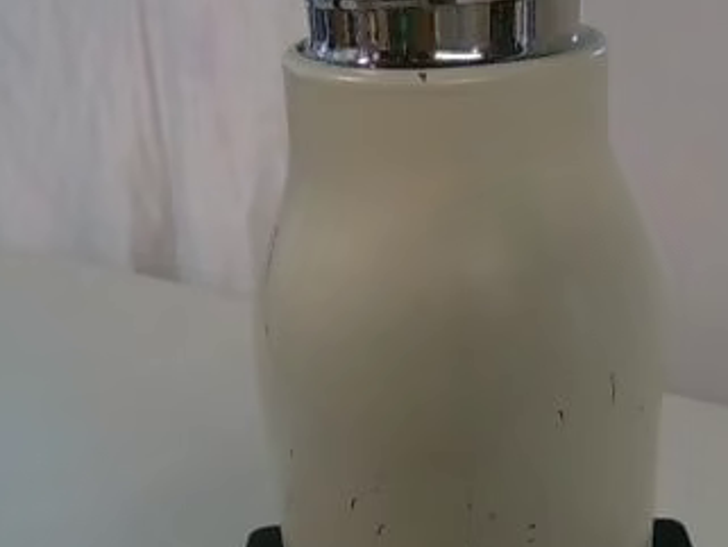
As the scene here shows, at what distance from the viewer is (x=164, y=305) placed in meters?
0.675

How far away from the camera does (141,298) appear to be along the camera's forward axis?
0.687m

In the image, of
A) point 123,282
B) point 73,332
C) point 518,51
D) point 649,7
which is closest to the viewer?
point 518,51

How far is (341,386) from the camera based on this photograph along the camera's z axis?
0.126 meters

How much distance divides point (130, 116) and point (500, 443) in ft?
2.227

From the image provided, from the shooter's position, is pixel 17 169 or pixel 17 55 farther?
pixel 17 169

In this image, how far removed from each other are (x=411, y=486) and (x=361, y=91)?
0.056 m

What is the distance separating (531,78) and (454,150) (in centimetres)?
1.3

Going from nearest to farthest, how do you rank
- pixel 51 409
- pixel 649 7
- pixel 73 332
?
pixel 649 7 → pixel 51 409 → pixel 73 332

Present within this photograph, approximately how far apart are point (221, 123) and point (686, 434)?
1.369ft

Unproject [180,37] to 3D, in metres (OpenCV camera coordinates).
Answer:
(-0.140, -0.181, 0.694)

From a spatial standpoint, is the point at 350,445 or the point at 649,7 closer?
the point at 350,445

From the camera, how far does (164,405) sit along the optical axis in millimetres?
537

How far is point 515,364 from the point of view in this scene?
4.70 inches

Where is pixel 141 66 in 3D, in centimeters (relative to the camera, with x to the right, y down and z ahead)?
(-17.6, -16.4, 72.4)

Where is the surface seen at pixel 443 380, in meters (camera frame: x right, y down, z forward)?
(0.011, 0.014, 0.120)

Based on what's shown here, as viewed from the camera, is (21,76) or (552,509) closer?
(552,509)

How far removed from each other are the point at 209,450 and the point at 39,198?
1.483ft

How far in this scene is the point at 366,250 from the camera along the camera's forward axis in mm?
119

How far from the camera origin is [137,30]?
2.339 feet

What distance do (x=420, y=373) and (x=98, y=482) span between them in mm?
387

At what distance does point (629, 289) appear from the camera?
0.126 m

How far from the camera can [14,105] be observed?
81.8cm
